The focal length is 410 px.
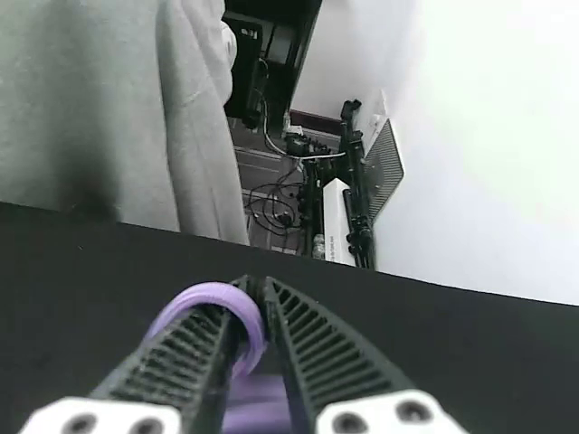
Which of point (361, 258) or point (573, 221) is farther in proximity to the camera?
point (361, 258)

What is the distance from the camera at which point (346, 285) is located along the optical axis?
44.0cm

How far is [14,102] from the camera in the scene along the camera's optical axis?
0.46 m

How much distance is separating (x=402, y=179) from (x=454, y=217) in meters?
0.31

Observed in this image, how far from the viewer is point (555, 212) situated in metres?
0.63

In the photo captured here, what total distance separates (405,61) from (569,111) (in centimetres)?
77.0

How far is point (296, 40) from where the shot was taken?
1.65m

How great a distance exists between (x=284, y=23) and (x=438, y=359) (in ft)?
4.95

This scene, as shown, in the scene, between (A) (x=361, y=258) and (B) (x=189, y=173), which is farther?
(A) (x=361, y=258)

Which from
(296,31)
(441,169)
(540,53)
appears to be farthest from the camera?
(296,31)

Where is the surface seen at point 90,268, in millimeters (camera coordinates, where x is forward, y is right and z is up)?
(382, -179, -52)

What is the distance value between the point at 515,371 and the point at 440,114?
76.6 cm

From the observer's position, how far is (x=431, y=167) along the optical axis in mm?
1030

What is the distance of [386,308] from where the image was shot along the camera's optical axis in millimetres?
432

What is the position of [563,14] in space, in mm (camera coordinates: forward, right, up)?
(694, 481, 340)

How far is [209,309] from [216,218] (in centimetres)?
56.2

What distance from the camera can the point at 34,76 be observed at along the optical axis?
456 mm

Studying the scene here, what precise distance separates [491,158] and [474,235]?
15.6 centimetres

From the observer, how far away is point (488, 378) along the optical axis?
0.41m

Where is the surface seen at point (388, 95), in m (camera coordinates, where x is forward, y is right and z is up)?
(1.418, 0.367, 0.407)

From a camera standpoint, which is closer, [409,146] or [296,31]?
[409,146]

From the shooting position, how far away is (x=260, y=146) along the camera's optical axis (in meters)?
1.68

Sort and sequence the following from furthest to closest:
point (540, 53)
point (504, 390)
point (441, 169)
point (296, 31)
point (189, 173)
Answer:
point (296, 31)
point (441, 169)
point (540, 53)
point (189, 173)
point (504, 390)
